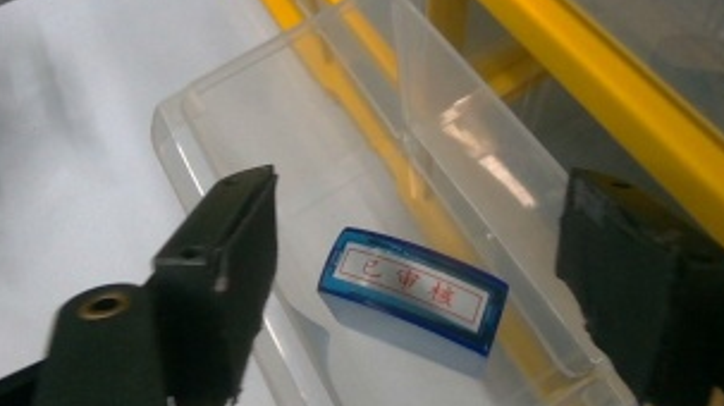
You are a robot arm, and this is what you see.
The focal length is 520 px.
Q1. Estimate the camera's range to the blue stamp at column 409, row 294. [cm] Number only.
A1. 12.7

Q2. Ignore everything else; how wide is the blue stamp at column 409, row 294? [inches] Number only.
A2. 0.7

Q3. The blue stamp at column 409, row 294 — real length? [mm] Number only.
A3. 45

